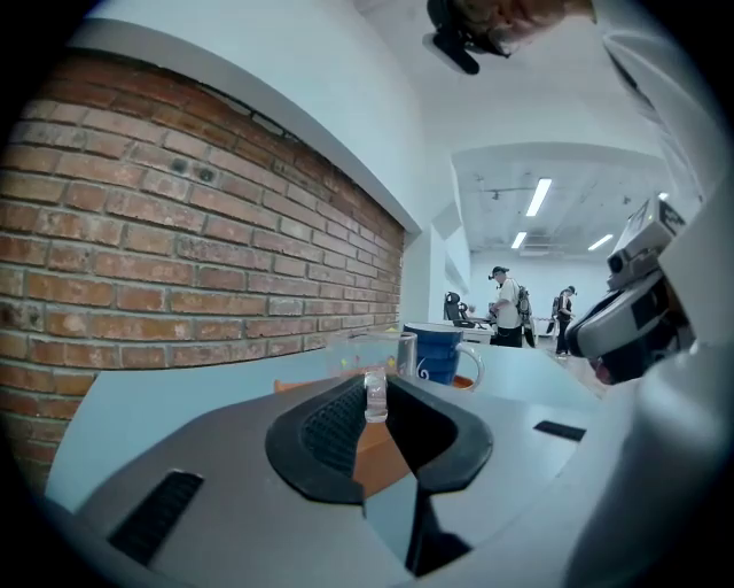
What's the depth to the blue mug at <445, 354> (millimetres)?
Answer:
172 millimetres
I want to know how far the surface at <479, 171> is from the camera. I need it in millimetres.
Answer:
2046 millimetres
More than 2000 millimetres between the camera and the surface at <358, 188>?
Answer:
no
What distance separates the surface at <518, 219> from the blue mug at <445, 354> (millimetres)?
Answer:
4528 millimetres
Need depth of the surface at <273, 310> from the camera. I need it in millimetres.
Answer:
442 millimetres
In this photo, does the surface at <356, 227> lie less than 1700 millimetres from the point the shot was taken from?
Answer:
yes
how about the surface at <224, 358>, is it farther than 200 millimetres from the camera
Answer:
yes
